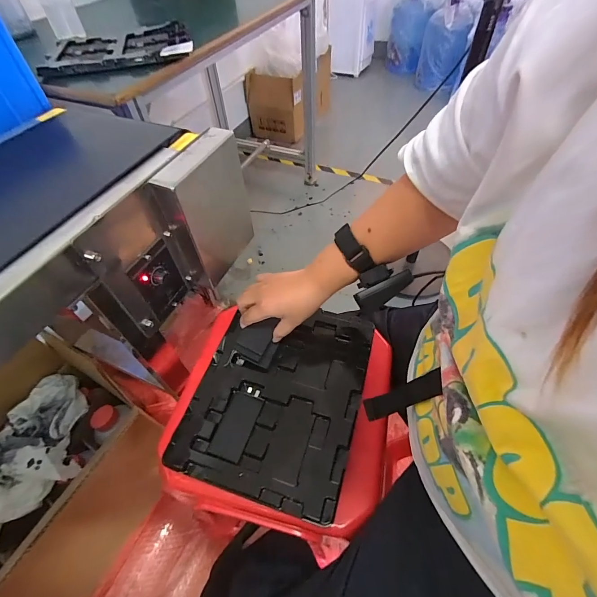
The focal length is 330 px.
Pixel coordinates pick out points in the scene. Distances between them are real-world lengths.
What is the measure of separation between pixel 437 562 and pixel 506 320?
0.983 feet

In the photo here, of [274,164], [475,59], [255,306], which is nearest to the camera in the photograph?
[255,306]

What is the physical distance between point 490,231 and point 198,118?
1712 mm

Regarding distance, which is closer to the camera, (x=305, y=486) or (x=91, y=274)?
(x=91, y=274)

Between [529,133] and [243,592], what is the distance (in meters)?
0.48

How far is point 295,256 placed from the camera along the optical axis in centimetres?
140.6

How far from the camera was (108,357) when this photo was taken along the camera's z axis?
580mm

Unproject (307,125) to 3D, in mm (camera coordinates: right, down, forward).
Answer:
(52, -1022, 1928)

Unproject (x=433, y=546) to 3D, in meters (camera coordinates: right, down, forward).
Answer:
(0.147, 0.270, 0.356)

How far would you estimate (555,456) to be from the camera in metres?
0.17

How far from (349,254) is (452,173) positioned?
143 millimetres

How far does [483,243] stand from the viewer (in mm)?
242

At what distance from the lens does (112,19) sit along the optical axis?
3.515 ft

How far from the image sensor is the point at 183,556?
76.5 centimetres

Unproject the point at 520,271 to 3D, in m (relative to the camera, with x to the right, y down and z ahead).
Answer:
(0.125, -0.015, 0.184)

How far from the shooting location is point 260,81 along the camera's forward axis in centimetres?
175.1

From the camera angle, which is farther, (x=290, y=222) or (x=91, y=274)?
(x=290, y=222)

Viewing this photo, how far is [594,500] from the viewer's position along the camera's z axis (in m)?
0.14

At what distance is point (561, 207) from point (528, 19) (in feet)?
0.38

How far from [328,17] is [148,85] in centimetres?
224.1

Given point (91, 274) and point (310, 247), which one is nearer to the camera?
point (91, 274)

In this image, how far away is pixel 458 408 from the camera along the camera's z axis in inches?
9.46

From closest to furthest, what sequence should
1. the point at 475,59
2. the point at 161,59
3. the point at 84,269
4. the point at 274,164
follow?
the point at 84,269
the point at 161,59
the point at 475,59
the point at 274,164
